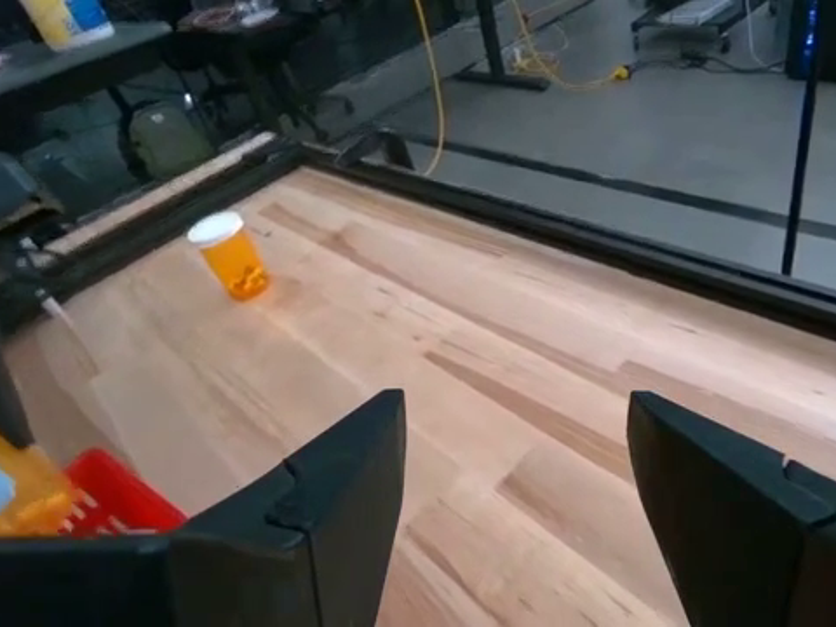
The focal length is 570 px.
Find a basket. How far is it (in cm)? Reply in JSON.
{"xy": [122, 507], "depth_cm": 29.5}
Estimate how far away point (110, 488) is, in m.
0.297
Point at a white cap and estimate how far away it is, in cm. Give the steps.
Pixel: (223, 223)
Opposite edges: (191, 241), (240, 216)
Size in the image = sqrt((240 - 191)**2 + (241 - 216)**2) = 55 px
Physical size ~ 4.5 cm
Depth = focal length * physical size / size in the image = 570 * 4.5 / 55 = 46.6 cm
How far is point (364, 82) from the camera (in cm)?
350.9
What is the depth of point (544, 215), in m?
0.463
